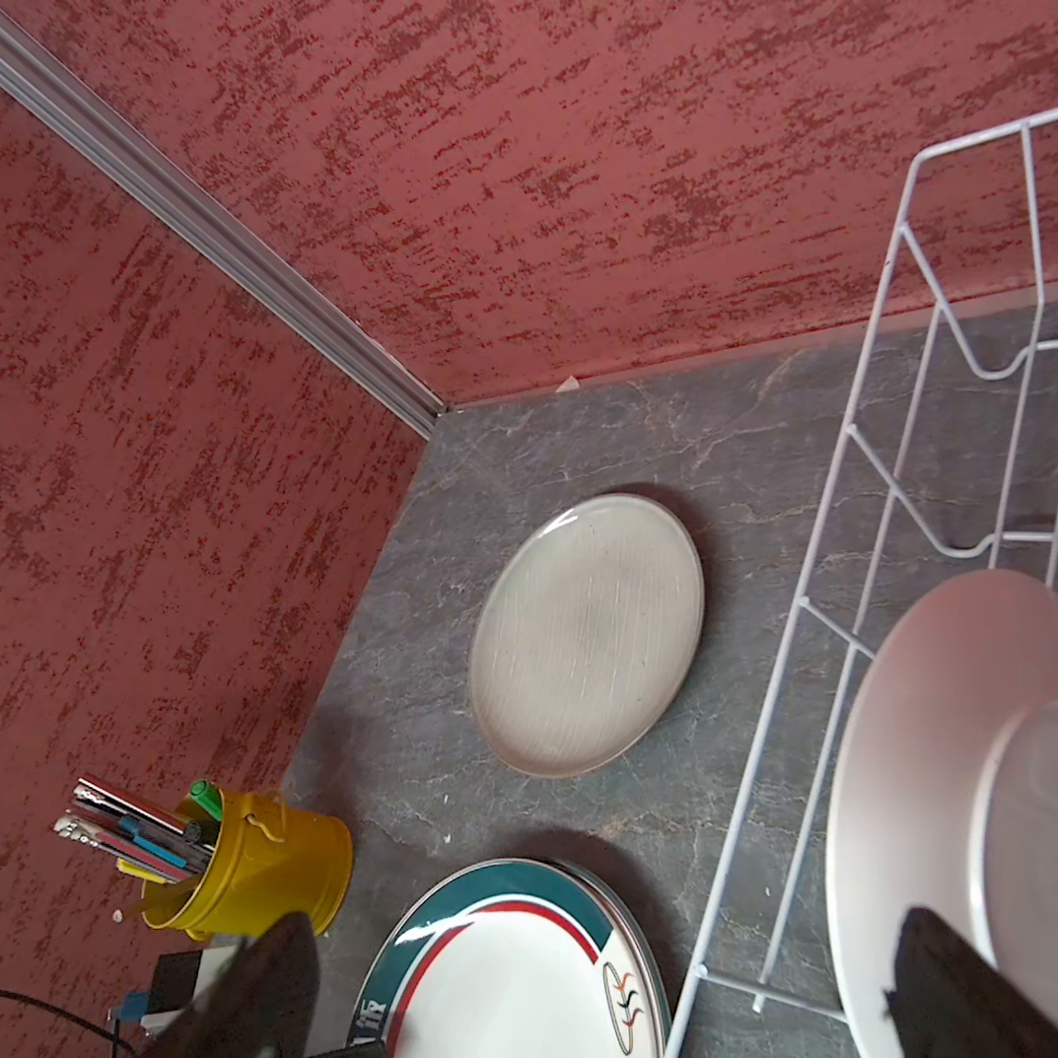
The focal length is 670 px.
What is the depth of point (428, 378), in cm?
78.0
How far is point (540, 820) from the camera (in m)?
0.456
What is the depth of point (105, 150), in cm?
55.9
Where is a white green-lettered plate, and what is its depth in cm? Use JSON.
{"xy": [511, 1008], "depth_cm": 40.0}
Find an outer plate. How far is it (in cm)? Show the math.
Position in the image: (583, 647)
Edge pixels: (519, 770), (653, 502)
Size in pixels = √((653 − 519)² + (770 − 502)²) = 300 px
True size ≈ 20.3 cm
Distance = focal length × true size ÷ size in pixels = 670 × 20.3 ÷ 300 = 45.3 cm
